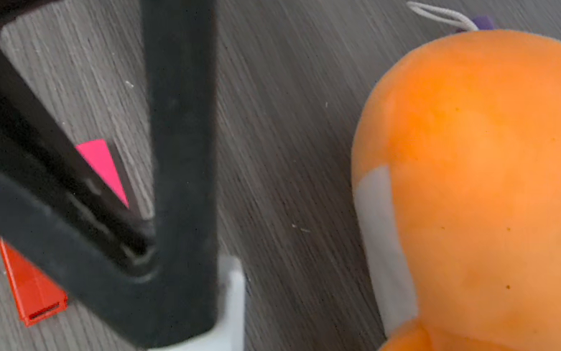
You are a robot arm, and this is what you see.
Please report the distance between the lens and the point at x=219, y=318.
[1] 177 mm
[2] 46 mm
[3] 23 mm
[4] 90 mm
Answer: 4
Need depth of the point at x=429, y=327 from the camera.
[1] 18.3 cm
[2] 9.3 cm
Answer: 1
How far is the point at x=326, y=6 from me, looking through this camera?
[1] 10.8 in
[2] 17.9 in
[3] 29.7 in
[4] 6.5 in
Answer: 1
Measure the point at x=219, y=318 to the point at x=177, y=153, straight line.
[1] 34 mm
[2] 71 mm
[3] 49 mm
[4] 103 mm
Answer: 1
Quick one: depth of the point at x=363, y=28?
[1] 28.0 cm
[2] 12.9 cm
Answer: 1
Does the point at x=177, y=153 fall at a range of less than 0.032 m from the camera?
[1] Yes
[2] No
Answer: 2
